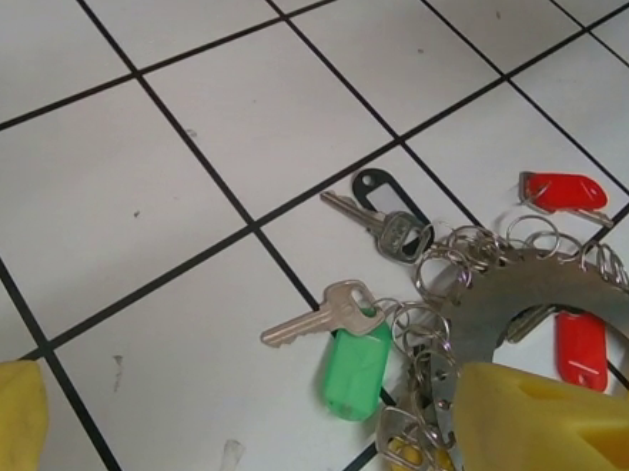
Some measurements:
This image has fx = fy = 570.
To bring the red key at <564, 190> to the green key at <357, 368>, is the motion to the right or to the left in the image? left
With the green key at <357, 368> as the fixed target, is the red key at <564, 190> moved down or up in the image? down
